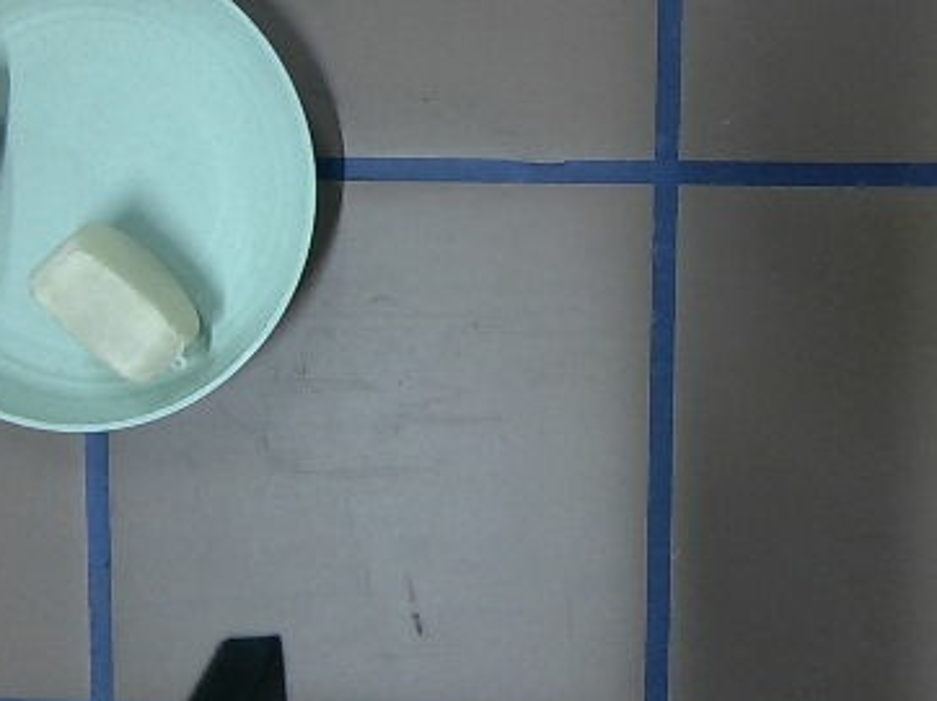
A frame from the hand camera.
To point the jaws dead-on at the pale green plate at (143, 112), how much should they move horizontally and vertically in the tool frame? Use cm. 18.3 to the left; 7.1 up
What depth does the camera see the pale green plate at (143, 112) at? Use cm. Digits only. 50.1
